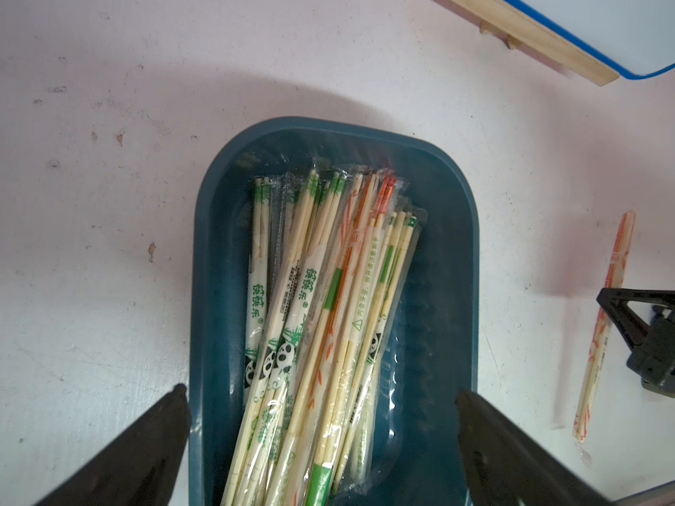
Pixel <120, 195> — depth? Answer in a sentence.
In camera coordinates, pixel <120, 195> has a depth of 0.154 meters.

How far is the storage box at pixel <445, 262> from me, looking through this camera? Answer in a sentence.
The estimated depth of the storage box at pixel <445, 262> from the camera is 0.203 meters.

How distant is the storage box at pixel <445, 262> from pixel <72, 62>? Answer in a sentence.
Between pixel <72, 62> and the storage box at pixel <445, 262>, the distance is 0.249 meters.

